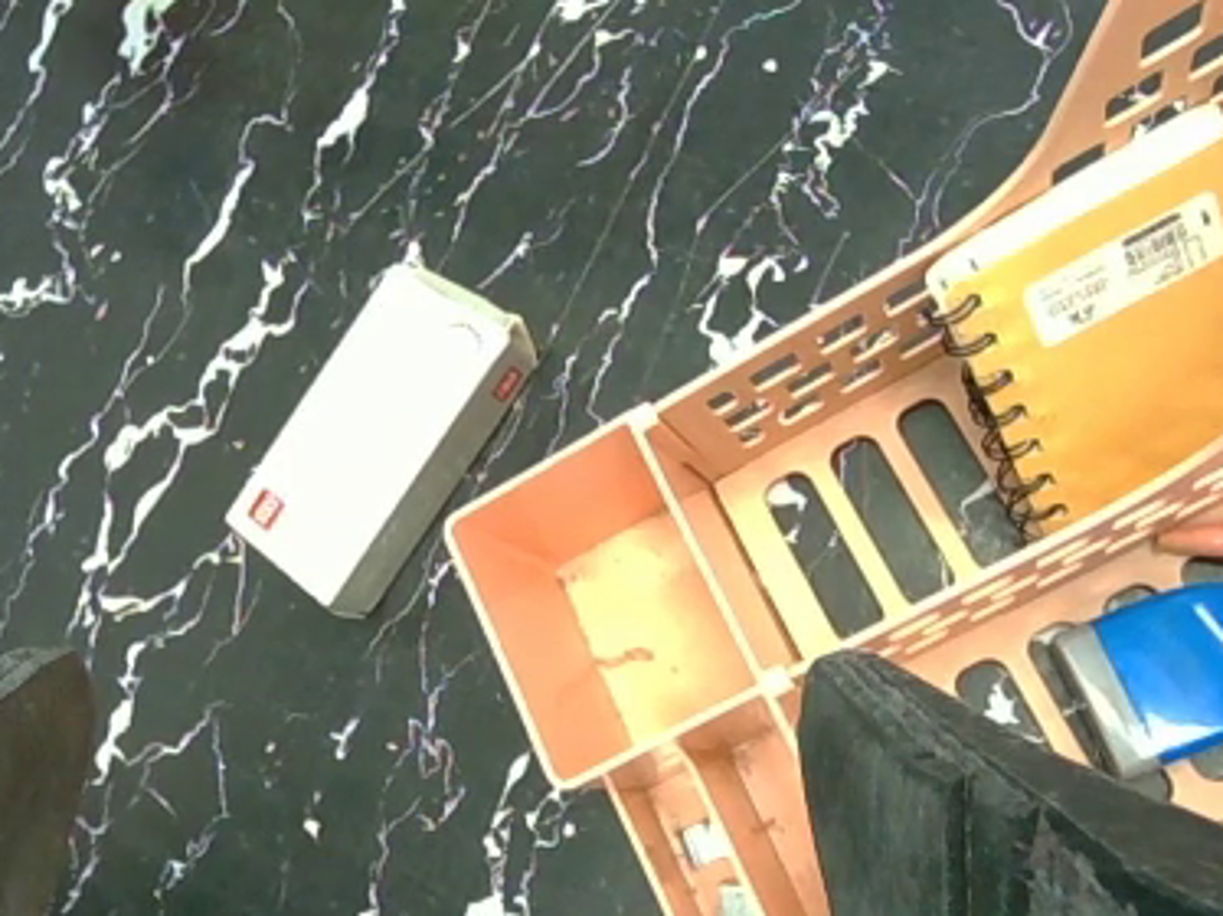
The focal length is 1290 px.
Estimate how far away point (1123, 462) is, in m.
0.35
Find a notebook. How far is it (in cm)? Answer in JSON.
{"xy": [1113, 318], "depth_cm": 33.1}
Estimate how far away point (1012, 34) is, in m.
0.42
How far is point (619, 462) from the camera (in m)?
0.38
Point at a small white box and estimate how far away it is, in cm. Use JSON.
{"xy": [416, 387], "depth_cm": 44.0}
